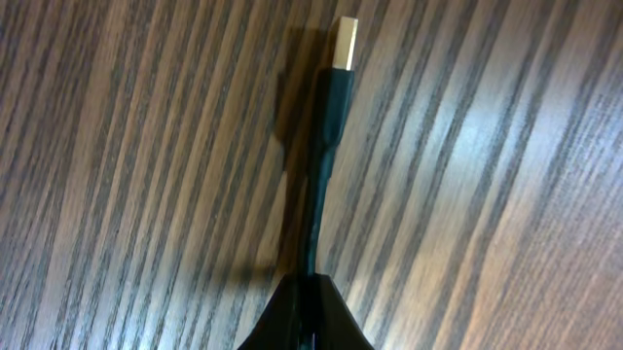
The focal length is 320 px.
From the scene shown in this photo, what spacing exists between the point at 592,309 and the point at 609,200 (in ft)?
0.148

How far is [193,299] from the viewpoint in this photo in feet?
0.316

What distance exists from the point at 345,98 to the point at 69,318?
10.1 centimetres

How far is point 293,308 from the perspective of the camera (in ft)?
0.232

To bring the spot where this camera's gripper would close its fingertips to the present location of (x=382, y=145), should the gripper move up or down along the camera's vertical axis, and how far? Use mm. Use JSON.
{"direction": "up", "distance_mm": 44}

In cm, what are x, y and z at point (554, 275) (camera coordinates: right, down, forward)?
(9.4, 3.9, 11.9)

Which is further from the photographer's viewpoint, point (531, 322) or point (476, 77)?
point (531, 322)

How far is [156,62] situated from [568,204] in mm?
145

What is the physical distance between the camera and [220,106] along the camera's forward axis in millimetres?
88

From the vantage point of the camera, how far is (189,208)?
91 millimetres

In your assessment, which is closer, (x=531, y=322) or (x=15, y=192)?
(x=15, y=192)

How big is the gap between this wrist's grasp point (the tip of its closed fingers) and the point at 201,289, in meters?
0.032

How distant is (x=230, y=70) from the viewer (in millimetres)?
87

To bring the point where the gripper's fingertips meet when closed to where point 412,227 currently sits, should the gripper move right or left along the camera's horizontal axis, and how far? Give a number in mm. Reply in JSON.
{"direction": "right", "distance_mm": 35}

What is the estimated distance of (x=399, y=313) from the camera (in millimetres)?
110

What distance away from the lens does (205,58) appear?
8.5cm

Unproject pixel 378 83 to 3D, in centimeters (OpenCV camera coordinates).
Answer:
(2.1, -2.7, 9.4)

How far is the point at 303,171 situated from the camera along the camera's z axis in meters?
0.095

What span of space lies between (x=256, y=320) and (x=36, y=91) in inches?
3.49

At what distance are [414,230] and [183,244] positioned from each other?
73 millimetres

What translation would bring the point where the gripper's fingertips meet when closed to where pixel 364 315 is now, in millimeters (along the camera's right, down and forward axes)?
(19, 14, 13)

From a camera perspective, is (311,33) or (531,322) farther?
(531,322)

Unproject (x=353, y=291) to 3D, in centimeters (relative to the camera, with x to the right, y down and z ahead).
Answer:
(1.5, 3.9, 10.5)

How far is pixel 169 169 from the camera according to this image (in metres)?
0.089

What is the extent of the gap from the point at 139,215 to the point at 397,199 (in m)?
0.078
